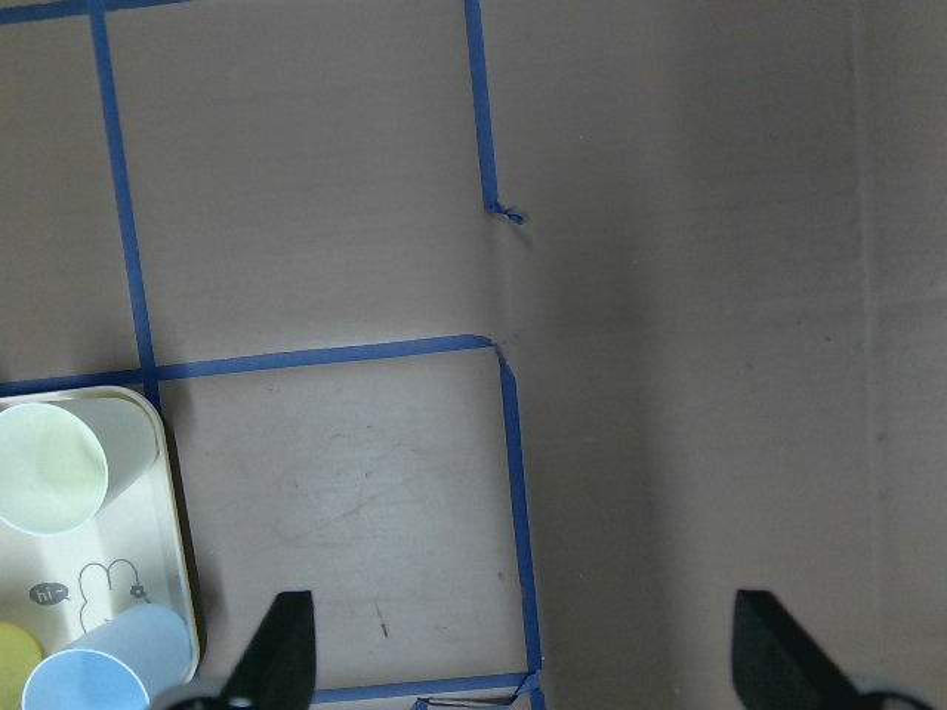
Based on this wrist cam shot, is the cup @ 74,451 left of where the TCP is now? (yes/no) yes
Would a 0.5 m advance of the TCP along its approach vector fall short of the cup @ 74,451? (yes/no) no
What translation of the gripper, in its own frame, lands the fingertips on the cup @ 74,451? left: 0.286 m, down: 0.038 m, forward: 0.301 m
